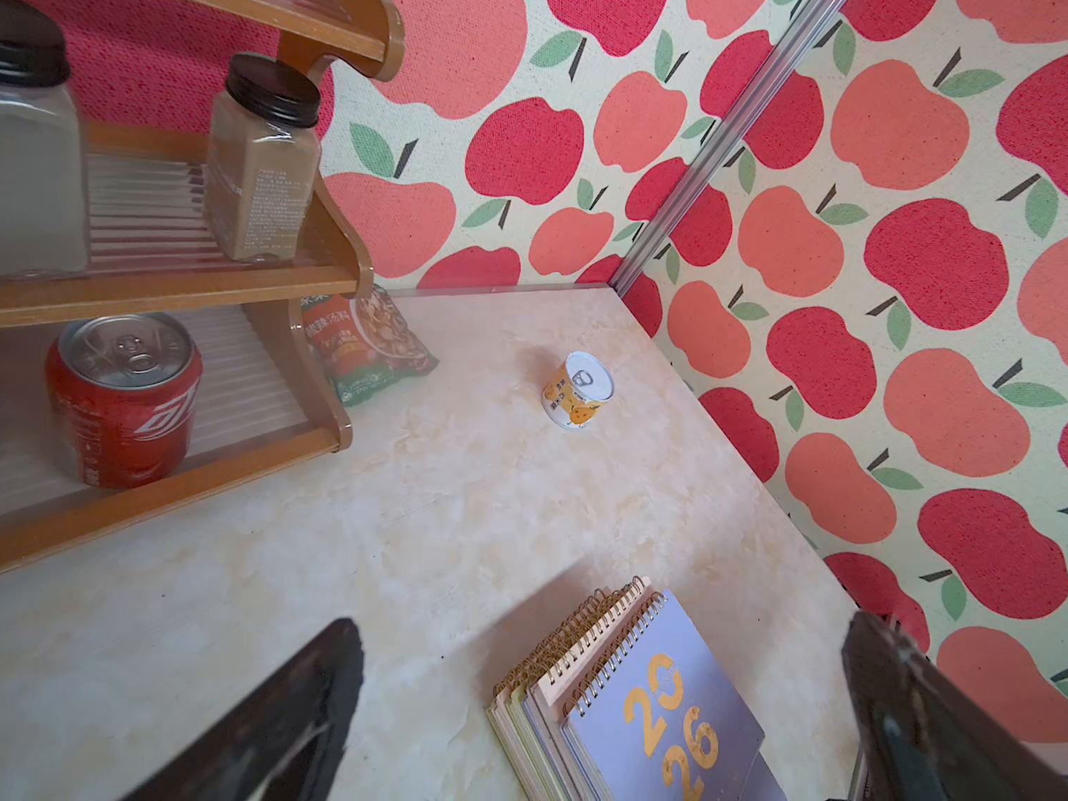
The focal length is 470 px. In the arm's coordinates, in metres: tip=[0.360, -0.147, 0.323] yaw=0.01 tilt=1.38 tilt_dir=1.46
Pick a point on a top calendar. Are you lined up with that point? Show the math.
Top calendar: at (666, 724)
Spot straight below the gripper: below the picture
Offset right in the picture ≈ 0.219 m
Offset up in the picture ≈ 0.076 m
Picture right, in the arm's axes = (cos(yaw), sin(yaw)) = (cos(0.01), sin(0.01)) = (1.000, 0.010)
Picture up, in the arm's axes = (-sin(yaw), cos(yaw)) = (-0.010, 1.000)
Move = offset right * picture right + offset up * picture up = 0.219 * (1.000, 0.010) + 0.076 * (-0.010, 1.000) = (0.218, 0.078) m
Goal = tip + move = (0.360, -0.147) + (0.218, 0.078) = (0.578, -0.069) m
Distance to move = sqrt(0.218^2 + 0.078^2) = 0.232 m
Lined up (within 0.02 m)? 0.232 >= 0.02, so no
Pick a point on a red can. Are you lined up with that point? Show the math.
Red can: at (121, 401)
Spot straight below the gripper: below the picture
Offset right in the picture ≈ -0.176 m
Offset up in the picture ≈ 0.146 m
Picture right, in the arm's axes = (cos(yaw), sin(yaw)) = (cos(0.01), sin(0.01)) = (1.000, 0.010)
Picture up, in the arm's axes = (-sin(yaw), cos(yaw)) = (-0.010, 1.000)
Move = offset right * picture right + offset up * picture up = -0.176 * (1.000, 0.010) + 0.146 * (-0.010, 1.000) = (-0.177, 0.144) m
Goal = tip + move = (0.360, -0.147) + (-0.177, 0.144) = (0.183, -0.003) m
Distance to move = sqrt((-0.177)^2 + 0.144^2) = 0.228 m
Lined up (within 0.02 m)? 0.228 >= 0.02, so no
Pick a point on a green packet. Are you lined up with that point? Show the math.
Green packet: at (366, 350)
Spot straight below the gripper: below the picture
Offset right in the picture ≈ -0.093 m
Offset up in the picture ≈ 0.332 m
Picture right, in the arm's axes = (cos(yaw), sin(yaw)) = (cos(0.01), sin(0.01)) = (1.000, 0.010)
Picture up, in the arm's axes = (-sin(yaw), cos(yaw)) = (-0.010, 1.000)
Move = offset right * picture right + offset up * picture up = -0.093 * (1.000, 0.010) + 0.332 * (-0.010, 1.000) = (-0.096, 0.331) m
Goal = tip + move = (0.360, -0.147) + (-0.096, 0.331) = (0.264, 0.184) m
Distance to move = sqrt((-0.096)^2 + 0.331^2) = 0.345 m
Lined up (within 0.02 m)? 0.345 >= 0.02, so no
